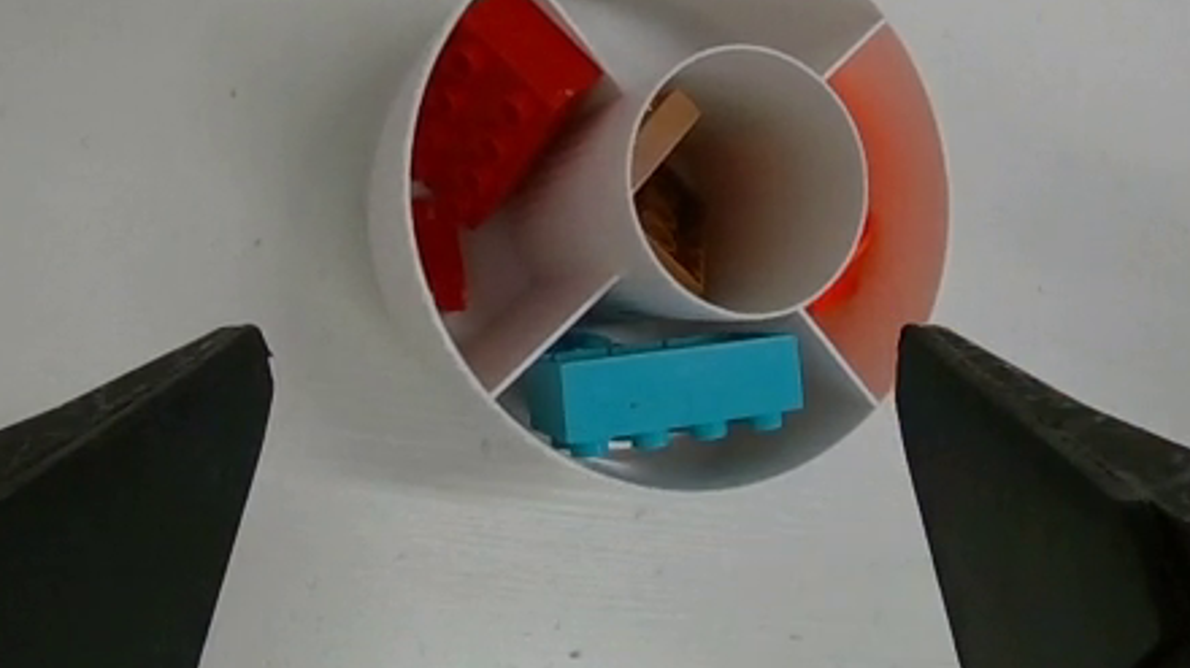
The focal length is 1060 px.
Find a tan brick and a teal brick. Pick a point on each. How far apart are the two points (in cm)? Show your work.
Tan brick: pixel (669, 217), depth ≈ 29.7 cm
Teal brick: pixel (677, 385), depth ≈ 25.8 cm
Gap in the image plane ≈ 4.1 cm
Depth gap = 29.7 - 25.8 = 3.9 cm
Distance = √(gap in the image plane² + depth gap²) = √(4.1² + 3.9²) = 5.7 cm
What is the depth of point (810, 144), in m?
0.260
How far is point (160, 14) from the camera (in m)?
0.305
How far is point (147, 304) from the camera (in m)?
0.299
